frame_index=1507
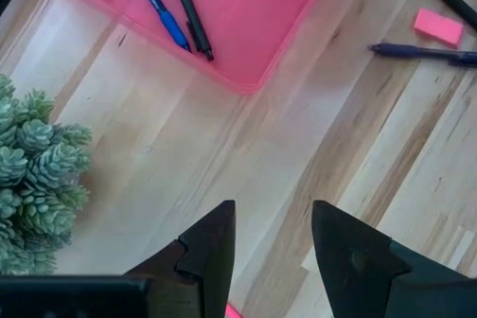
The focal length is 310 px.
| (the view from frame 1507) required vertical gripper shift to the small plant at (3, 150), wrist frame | Up 0.004 m |
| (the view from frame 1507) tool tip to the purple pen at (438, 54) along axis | 0.219 m |
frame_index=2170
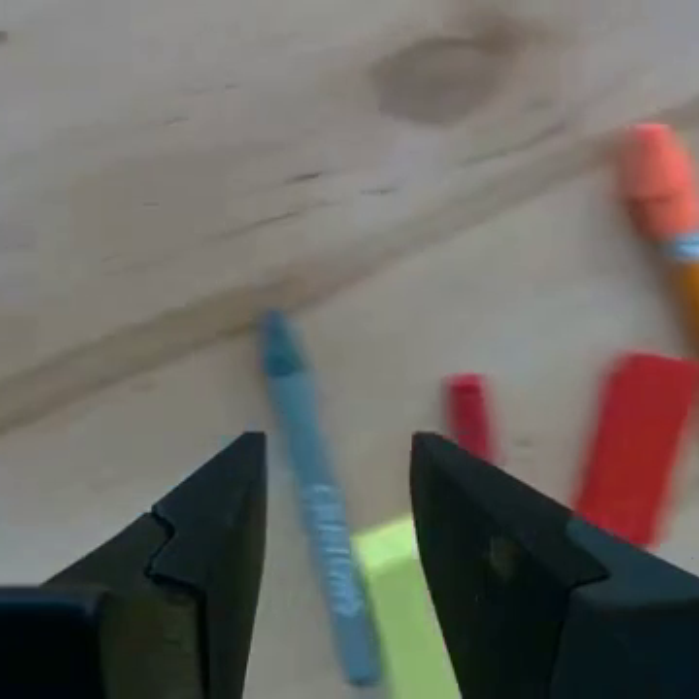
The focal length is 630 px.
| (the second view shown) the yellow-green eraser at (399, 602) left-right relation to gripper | Right |
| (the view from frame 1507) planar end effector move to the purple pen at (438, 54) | Right 0.172 m / up 0.054 m |
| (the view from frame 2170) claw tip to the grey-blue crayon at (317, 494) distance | 0.030 m |
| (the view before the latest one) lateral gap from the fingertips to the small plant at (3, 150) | Left 0.149 m |
